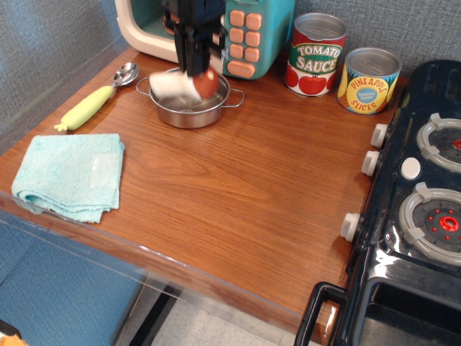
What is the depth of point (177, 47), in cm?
49.2
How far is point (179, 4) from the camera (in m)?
0.457
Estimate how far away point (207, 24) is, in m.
0.456
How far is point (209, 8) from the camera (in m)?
0.458
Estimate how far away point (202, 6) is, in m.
0.451
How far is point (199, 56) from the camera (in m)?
0.477
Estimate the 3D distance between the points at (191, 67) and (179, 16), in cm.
5.5
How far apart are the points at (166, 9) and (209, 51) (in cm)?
7.9
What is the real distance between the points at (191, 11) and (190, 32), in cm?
3.6
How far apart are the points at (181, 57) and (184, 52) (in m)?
0.006
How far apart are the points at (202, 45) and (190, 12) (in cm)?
3.6
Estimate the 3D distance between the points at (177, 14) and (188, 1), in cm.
3.1
